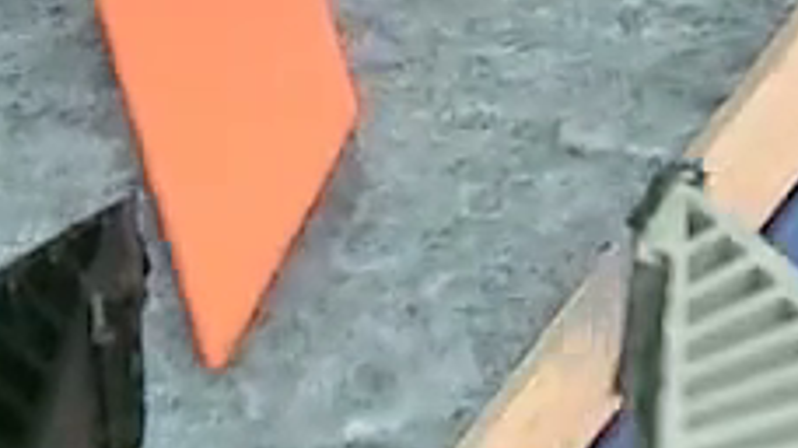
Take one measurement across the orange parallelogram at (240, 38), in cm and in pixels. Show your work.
Physical span ≈ 2.6 cm
Edges: (116, 74), (334, 11)
Span in the image = sqrt((334 - 116)^2 + (74 - 11)^2) = 227 px
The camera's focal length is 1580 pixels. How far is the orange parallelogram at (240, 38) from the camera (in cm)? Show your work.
Distance = focal length * physical span / span in the image = 1580 * 2.6 / 227 = 18.1 cm
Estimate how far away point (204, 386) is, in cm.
19.0
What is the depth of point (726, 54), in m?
0.187
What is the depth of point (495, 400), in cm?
18.7
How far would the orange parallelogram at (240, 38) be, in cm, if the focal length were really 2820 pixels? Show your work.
Distance = focal length * physical span / span in the image = 2820 * 2.6 / 227 = 32.3 cm
